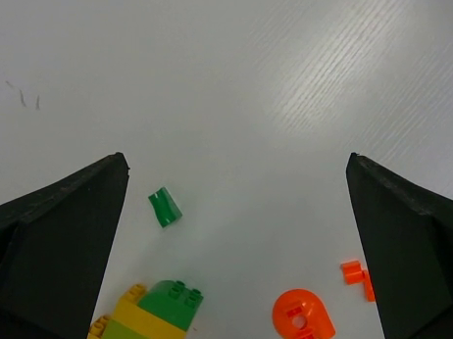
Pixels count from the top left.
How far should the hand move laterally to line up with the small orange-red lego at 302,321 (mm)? right: 50 mm
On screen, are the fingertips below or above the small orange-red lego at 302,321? above
